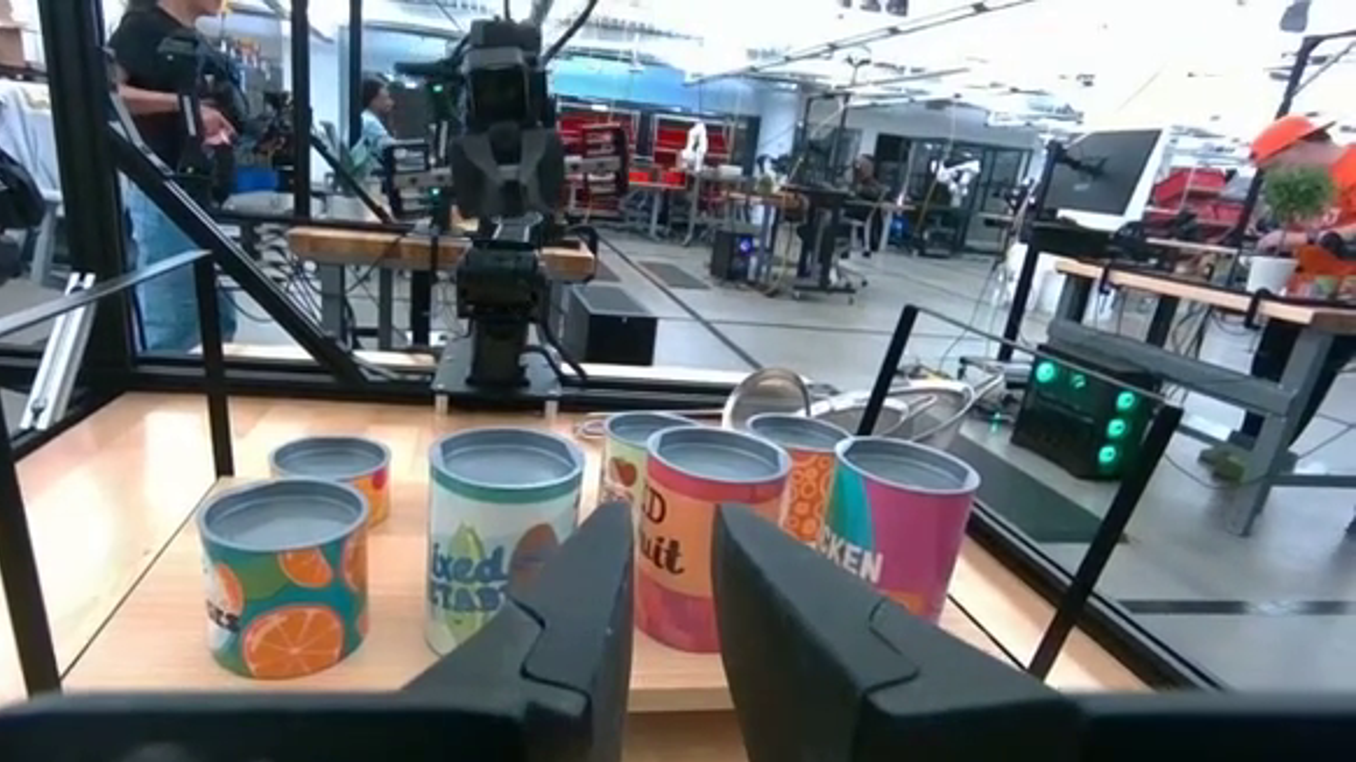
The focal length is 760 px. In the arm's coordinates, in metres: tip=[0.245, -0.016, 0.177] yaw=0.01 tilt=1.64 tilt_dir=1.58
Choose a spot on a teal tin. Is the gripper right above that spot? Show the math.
Teal tin: pixel (280, 527)
Going straight down, the gripper lands: below the picture
Offset right in the picture ~ -0.135 m
Offset up in the picture ~ 0.179 m
Picture right, in the arm's axes = (cos(yaw), sin(yaw)) = (cos(0.01), sin(0.01)) = (1.000, 0.010)
Picture up, in the arm's axes = (-sin(yaw), cos(yaw)) = (-0.010, 1.000)
Move = offset right * picture right + offset up * picture up = -0.135 * (1.000, 0.010) + 0.179 * (-0.010, 1.000) = (-0.137, 0.178) m
Goal = tip + move = (0.245, -0.016) + (-0.137, 0.178) = (0.108, 0.162) m
Length of the move = sqrt((-0.137)**2 + 0.178**2) = 0.225 m
Lined up (within 0.02 m)? 0.225 >= 0.02, so no
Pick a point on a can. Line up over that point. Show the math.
Can: pixel (716, 467)
Going straight down, the gripper lands: below the picture
Offset right in the picture ~ 0.042 m
Offset up in the picture ~ 0.218 m
Picture right, in the arm's axes = (cos(yaw), sin(yaw)) = (cos(0.01), sin(0.01)) = (1.000, 0.010)
Picture up, in the arm's axes = (-sin(yaw), cos(yaw)) = (-0.010, 1.000)
Move = offset right * picture right + offset up * picture up = 0.042 * (1.000, 0.010) + 0.218 * (-0.010, 1.000) = (0.040, 0.218) m
Goal = tip + move = (0.245, -0.016) + (0.040, 0.218) = (0.285, 0.202) m
Length of the move = sqrt(0.040**2 + 0.218**2) = 0.222 m
Lined up to begin with (within 0.02 m)? 0.222 >= 0.02, so no
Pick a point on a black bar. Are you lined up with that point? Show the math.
Black bar: pixel (1166, 418)
Going straight down, the gripper lands: below the picture
Offset right in the picture ~ 0.228 m
Offset up in the picture ~ 0.207 m
Picture right, in the arm's axes = (cos(yaw), sin(yaw)) = (cos(0.01), sin(0.01)) = (1.000, 0.010)
Picture up, in the arm's axes = (-sin(yaw), cos(yaw)) = (-0.010, 1.000)
Move = offset right * picture right + offset up * picture up = 0.228 * (1.000, 0.010) + 0.207 * (-0.010, 1.000) = (0.226, 0.209) m
Goal = tip + move = (0.245, -0.016) + (0.226, 0.209) = (0.471, 0.193) m
Length of the move = sqrt(0.226**2 + 0.209**2) = 0.308 m
Lined up (within 0.02 m)? 0.308 >= 0.02, so no
